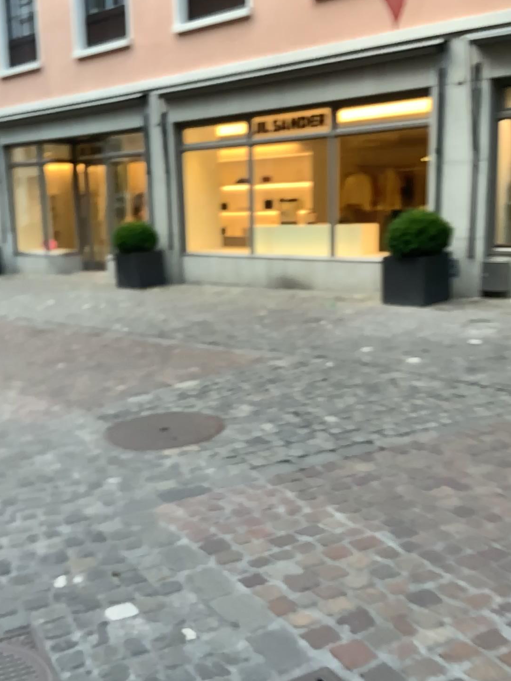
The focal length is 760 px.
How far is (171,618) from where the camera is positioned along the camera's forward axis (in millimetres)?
2381

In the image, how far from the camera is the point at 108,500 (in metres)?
3.40

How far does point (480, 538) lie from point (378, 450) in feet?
3.60

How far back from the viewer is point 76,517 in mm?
3199

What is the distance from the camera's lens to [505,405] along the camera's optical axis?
4585 mm

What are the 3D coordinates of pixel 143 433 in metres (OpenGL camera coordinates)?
(-0.66, -0.55, -4.41)

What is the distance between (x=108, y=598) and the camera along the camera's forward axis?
2510 mm

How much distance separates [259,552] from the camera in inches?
111

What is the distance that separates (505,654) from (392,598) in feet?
1.39

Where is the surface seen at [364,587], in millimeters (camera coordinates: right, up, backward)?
(366, -831, -2520)

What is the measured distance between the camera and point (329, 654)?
7.12 feet

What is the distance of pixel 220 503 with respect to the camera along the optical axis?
3304mm

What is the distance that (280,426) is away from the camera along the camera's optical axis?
174 inches

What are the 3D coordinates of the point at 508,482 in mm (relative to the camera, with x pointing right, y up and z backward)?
(1127, -633, -3365)
